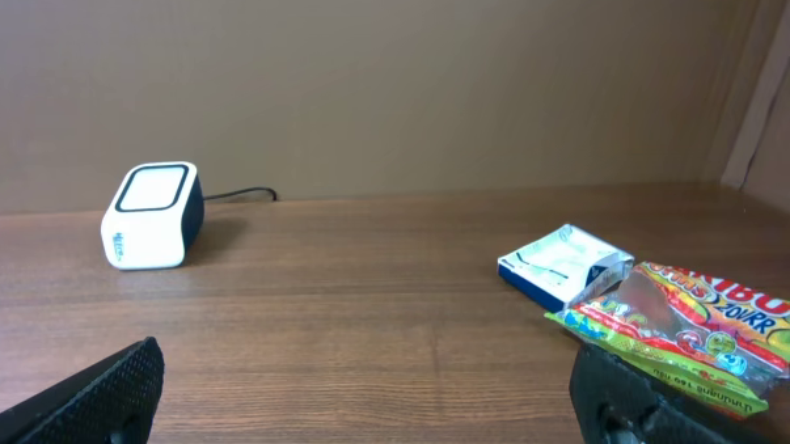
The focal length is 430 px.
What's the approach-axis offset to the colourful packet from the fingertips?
204 millimeters
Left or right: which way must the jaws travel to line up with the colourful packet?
right
